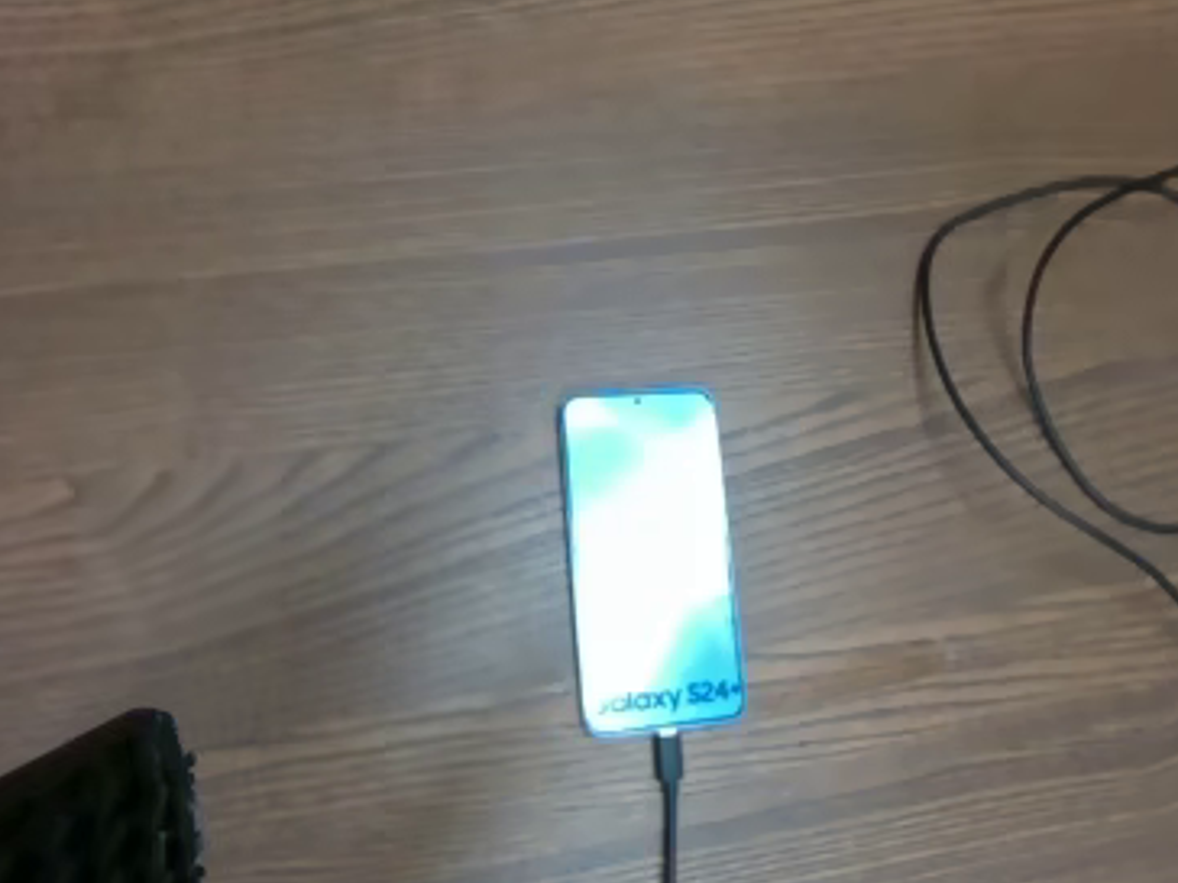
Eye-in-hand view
> width of the phone at (642,454)?
around 75 mm
> longest dimension the phone at (642,454)
around 156 mm
